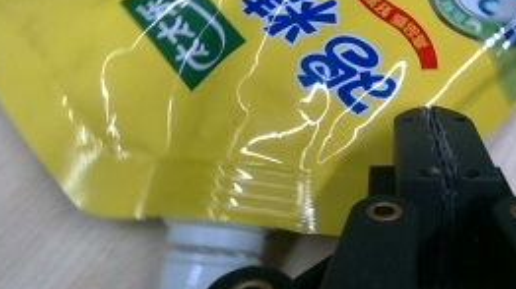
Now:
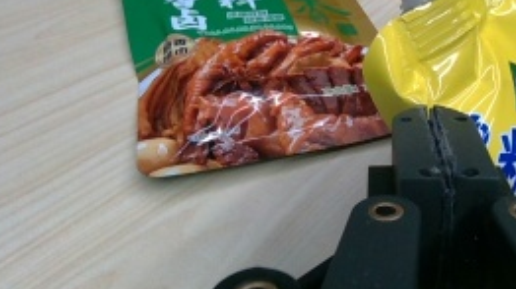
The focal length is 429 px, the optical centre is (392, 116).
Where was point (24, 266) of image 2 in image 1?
out of view
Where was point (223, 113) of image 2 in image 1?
out of view
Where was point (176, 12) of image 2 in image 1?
out of view
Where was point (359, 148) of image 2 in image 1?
out of view
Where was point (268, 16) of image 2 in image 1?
out of view
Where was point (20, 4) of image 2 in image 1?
out of view
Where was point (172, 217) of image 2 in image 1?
out of view
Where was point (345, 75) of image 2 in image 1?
out of view
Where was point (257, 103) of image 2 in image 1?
out of view
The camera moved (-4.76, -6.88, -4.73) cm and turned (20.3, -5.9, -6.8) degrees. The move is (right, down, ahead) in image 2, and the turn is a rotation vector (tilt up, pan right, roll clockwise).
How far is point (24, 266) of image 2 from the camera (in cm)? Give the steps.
Match in image 1: out of view, so can't triangulate
Depth ≈ 17.1 cm
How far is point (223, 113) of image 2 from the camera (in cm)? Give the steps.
Match in image 1: out of view, so can't triangulate
Depth ≈ 22.7 cm
